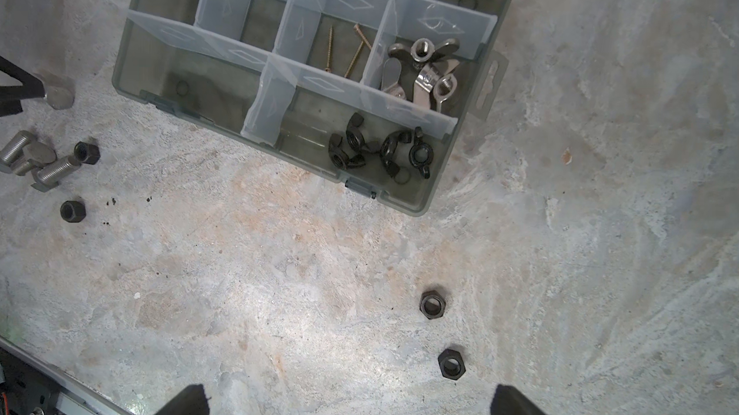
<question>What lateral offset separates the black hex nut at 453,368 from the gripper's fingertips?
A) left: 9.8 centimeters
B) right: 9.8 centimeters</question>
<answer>B</answer>
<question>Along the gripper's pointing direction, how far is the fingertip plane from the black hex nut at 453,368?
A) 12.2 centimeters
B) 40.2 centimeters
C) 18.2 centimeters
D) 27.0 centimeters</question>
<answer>A</answer>
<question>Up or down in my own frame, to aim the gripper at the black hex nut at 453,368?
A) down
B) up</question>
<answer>A</answer>
